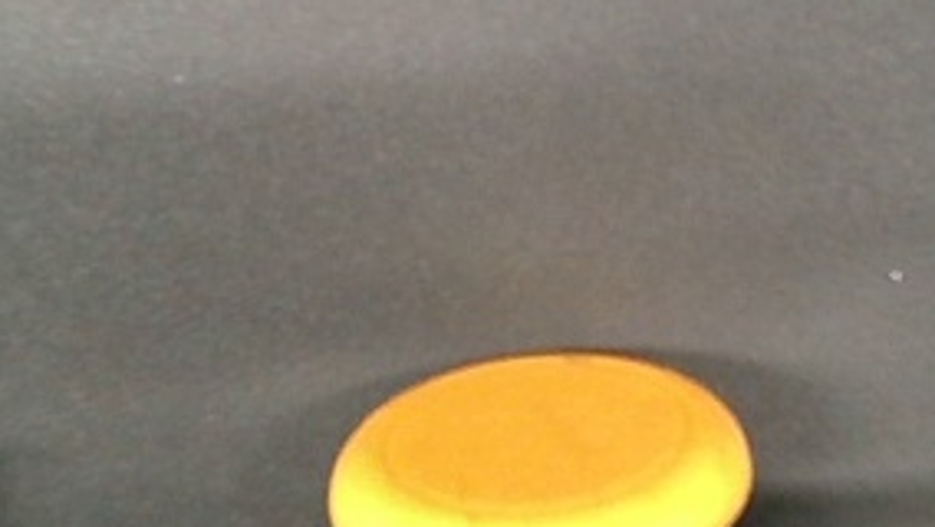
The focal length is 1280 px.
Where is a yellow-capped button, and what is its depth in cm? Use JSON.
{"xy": [538, 489], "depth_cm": 11.5}
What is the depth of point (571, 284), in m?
0.136
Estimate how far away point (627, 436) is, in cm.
12.1
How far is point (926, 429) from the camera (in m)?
0.137
